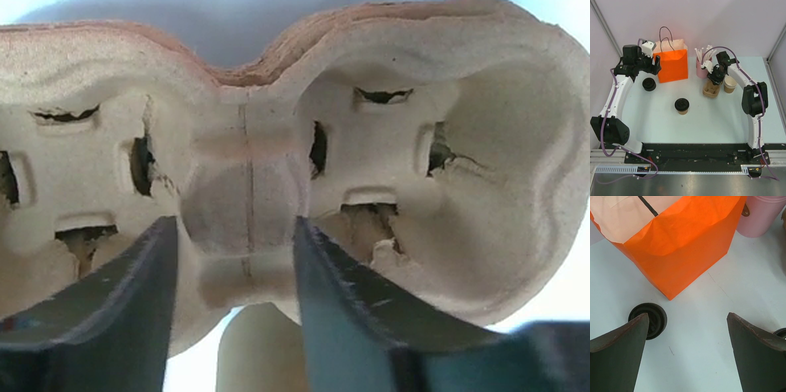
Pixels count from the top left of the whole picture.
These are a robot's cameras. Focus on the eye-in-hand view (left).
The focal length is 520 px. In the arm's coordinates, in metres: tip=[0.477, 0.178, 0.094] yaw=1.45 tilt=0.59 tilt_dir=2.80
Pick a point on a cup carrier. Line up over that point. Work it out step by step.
Cup carrier: at (74, 150)
Spot straight below the gripper: (235, 225)
Offset right in the image: about -0.051 m
Offset up in the image: about 0.012 m
Image right, in the arm's axes = (cos(yaw), sin(yaw)) = (cos(1.45), sin(1.45)) = (0.121, 0.993)
Image up, in the arm's axes = (-sin(yaw), cos(yaw)) = (-0.993, 0.121)
Move = offset right * image right + offset up * image up = -0.051 * (0.121, 0.993) + 0.012 * (-0.993, 0.121) = (-0.018, -0.049) m
Target = tip + move = (0.477, 0.178) + (-0.018, -0.049) = (0.459, 0.129) m
Distance to move = sqrt((-0.018)^2 + (-0.049)^2) = 0.052 m
Lined up to begin with (within 0.02 m)? 0.052 >= 0.02, so no
